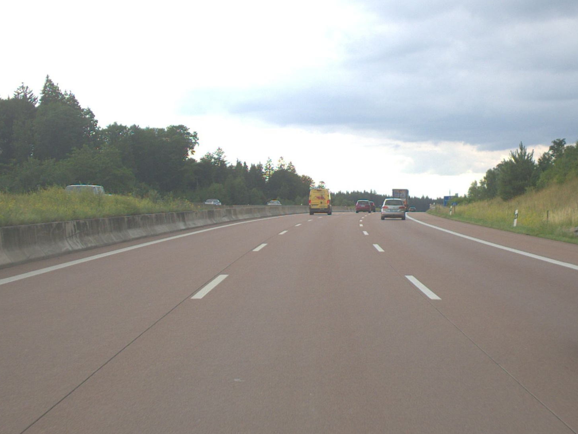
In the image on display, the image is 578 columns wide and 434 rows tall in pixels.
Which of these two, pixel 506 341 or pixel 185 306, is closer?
pixel 506 341

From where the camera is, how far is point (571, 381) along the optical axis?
1130 centimetres

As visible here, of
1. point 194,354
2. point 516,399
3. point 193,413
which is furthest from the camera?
point 194,354

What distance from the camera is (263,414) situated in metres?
9.54

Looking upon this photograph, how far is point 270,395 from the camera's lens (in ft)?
34.2

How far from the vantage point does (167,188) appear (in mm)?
65108

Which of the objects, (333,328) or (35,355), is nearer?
(35,355)

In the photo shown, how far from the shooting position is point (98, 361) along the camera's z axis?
1240cm

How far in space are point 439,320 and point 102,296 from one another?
571 cm

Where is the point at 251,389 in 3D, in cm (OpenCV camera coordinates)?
(-30, 135, 1080)

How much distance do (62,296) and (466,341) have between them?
7.71 meters

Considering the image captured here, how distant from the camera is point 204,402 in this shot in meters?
10.1

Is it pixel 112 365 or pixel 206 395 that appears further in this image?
pixel 112 365

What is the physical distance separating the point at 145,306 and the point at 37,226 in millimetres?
13199

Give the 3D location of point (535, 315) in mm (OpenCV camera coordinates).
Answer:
(3163, 1256, 17438)

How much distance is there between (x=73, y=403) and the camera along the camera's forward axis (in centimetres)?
997

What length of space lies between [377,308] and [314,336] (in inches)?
148

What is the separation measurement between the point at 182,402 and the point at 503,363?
368cm

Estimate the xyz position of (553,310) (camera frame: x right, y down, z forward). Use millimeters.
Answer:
(3557, 1256, 18321)

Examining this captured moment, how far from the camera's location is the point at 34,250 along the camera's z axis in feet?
98.8

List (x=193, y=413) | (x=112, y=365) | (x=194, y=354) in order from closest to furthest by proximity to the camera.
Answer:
1. (x=193, y=413)
2. (x=112, y=365)
3. (x=194, y=354)

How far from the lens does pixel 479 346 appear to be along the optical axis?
13996 mm

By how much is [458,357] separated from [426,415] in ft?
11.4
